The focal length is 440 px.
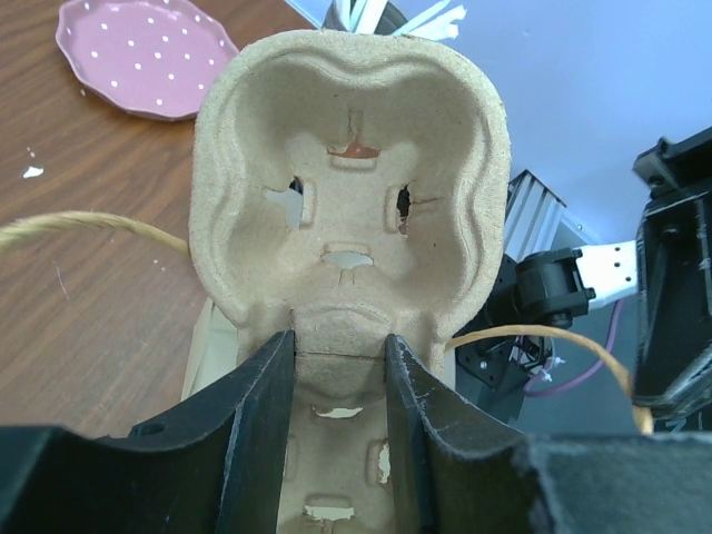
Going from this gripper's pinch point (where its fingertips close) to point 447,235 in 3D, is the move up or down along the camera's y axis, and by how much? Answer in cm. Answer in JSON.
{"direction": "up", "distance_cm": 3.7}

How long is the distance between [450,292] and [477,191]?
35 mm

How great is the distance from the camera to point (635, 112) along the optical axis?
1.997 ft

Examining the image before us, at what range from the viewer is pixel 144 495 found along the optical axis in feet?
0.16

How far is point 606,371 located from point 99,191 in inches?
28.06

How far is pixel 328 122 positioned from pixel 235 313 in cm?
7.5

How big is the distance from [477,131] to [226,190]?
3.19 inches

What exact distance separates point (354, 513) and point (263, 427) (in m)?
0.10

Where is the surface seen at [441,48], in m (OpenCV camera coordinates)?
(0.023, -0.067, 0.129)

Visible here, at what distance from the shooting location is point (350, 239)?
7.02 inches

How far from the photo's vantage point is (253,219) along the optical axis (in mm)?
149

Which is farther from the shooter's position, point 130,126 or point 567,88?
point 567,88

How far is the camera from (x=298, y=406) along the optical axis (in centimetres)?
16.4

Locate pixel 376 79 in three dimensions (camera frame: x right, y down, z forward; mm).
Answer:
(4, -60, 135)

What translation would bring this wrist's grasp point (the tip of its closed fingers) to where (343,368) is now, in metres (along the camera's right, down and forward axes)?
(0.001, 0.009, 0.000)

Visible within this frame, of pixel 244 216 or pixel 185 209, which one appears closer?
pixel 244 216

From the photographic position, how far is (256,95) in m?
0.14

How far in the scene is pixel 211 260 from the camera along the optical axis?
13.7 centimetres

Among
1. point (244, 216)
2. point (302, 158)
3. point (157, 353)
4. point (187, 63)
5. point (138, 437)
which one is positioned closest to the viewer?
point (138, 437)

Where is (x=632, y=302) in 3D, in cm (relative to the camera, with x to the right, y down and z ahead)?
(45.0, 5.3, 71.8)

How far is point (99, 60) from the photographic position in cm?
48.8

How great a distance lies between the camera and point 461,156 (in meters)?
0.14

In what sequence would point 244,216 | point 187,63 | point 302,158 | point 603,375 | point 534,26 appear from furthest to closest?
point 603,375
point 534,26
point 187,63
point 302,158
point 244,216

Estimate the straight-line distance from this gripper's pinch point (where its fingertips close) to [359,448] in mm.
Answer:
52

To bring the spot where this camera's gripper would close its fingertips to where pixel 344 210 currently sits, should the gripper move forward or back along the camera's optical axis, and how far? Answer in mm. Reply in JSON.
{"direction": "forward", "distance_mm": 29}

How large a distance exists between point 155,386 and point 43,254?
16.1 centimetres
